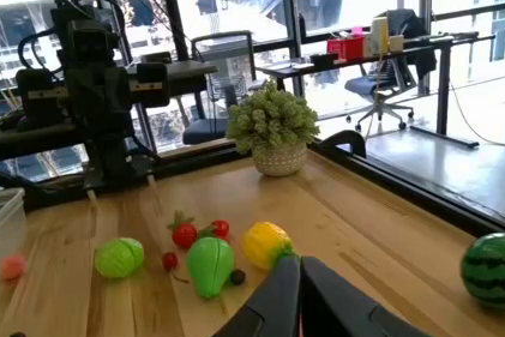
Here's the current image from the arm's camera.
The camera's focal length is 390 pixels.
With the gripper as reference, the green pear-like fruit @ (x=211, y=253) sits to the left.
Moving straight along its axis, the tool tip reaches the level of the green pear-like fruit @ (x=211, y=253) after 25.9 cm.
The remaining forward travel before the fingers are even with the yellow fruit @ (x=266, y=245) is 27.5 cm.
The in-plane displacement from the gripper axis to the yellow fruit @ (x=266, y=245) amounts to 0.8 cm left and 12.6 cm down.
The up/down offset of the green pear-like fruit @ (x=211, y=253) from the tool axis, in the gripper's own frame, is 12.8 cm down.
